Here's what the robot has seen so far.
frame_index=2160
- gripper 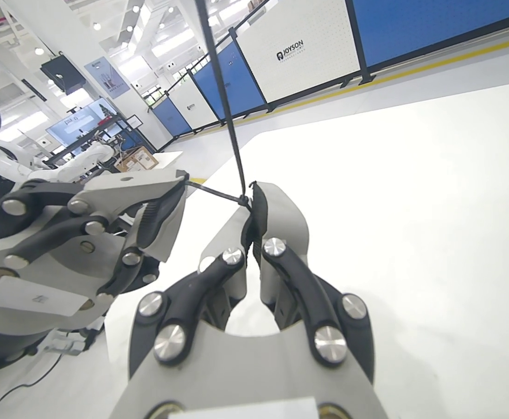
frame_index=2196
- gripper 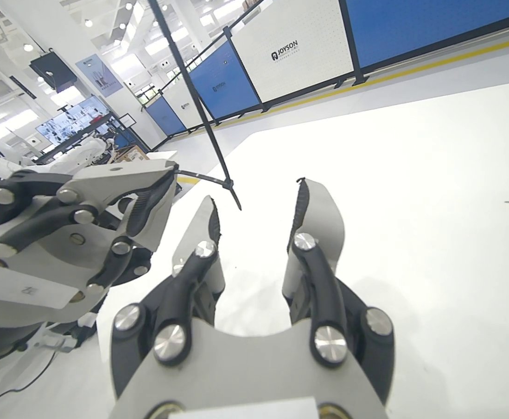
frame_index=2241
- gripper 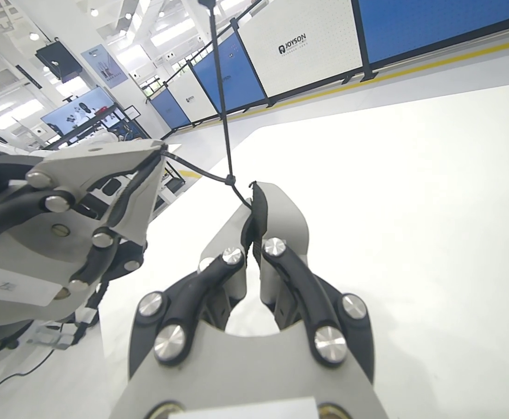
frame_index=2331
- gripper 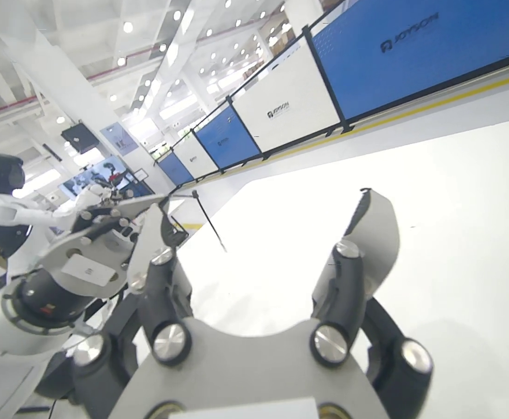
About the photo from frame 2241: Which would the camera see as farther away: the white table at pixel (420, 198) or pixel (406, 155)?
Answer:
Pixel (406, 155) is further away.
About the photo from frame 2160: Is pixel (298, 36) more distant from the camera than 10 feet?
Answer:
no
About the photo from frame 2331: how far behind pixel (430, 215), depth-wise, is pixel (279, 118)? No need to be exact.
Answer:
Approximately 8 feet.
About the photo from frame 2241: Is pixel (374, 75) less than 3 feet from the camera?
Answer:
no
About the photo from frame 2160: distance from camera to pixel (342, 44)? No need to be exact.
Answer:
I'd estimate 6 feet.
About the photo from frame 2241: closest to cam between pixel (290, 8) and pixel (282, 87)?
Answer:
Looks like pixel (290, 8).
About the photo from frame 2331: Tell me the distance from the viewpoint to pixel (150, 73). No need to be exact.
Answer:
Estimated at 20 feet.
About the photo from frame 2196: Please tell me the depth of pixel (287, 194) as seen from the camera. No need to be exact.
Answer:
1 foot from the camera.
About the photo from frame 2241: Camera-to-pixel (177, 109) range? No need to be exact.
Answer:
Its depth is about 14 feet.
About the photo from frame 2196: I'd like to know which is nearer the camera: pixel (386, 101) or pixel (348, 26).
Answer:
Pretty sure it's pixel (386, 101).
